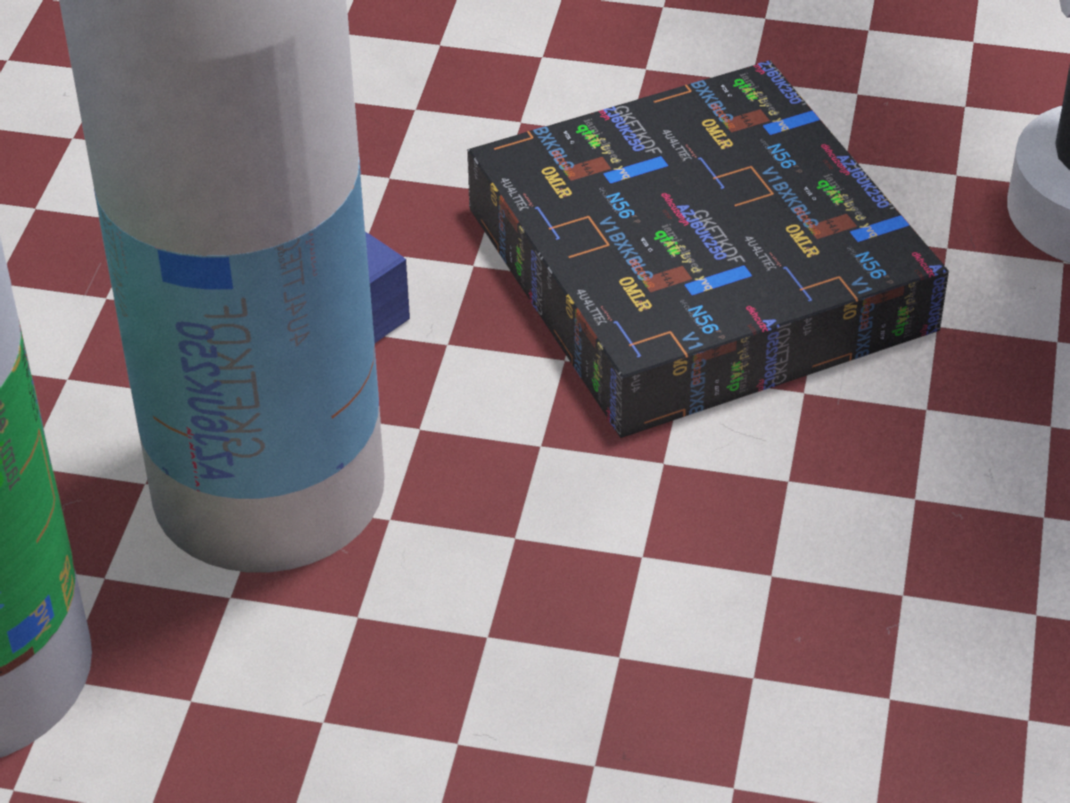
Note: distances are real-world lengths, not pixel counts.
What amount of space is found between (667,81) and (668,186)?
0.385 feet

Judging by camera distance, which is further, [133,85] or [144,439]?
[144,439]

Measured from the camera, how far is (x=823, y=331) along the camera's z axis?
3.066ft

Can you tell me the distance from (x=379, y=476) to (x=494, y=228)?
0.145 m

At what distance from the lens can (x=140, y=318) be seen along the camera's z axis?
0.806m

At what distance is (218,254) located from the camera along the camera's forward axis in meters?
0.771

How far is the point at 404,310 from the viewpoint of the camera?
38.05 inches

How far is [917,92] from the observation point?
1074mm

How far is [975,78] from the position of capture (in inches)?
42.54

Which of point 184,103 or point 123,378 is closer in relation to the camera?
point 184,103

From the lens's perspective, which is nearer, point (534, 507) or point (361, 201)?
point (361, 201)

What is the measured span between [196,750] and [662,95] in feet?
1.175

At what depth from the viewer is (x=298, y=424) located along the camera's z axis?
833 millimetres

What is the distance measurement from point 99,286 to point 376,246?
123 mm

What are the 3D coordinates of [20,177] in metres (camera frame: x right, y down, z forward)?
(-0.221, -0.096, 1.040)

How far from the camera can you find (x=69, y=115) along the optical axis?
1.069 m

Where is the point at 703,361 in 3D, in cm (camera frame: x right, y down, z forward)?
(6.4, -1.5, 91.6)
